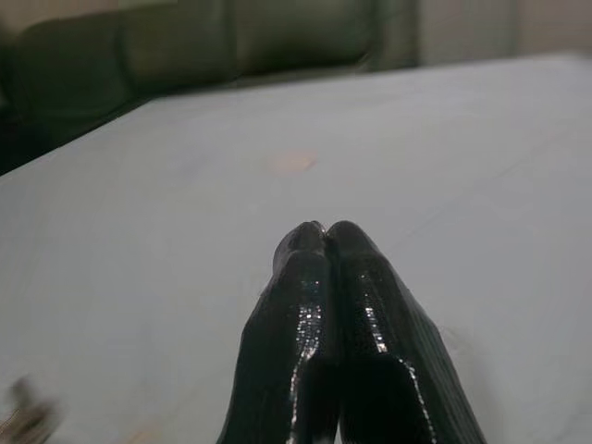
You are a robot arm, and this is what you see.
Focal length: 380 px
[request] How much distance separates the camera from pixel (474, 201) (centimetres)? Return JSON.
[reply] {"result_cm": 27}
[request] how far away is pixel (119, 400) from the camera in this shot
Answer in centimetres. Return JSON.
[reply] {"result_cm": 16}
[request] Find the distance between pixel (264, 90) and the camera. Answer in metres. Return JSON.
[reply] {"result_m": 0.83}
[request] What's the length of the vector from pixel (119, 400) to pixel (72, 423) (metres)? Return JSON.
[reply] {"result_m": 0.02}
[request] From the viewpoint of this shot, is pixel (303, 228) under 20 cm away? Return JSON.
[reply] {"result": true}
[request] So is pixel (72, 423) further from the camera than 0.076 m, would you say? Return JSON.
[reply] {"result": true}
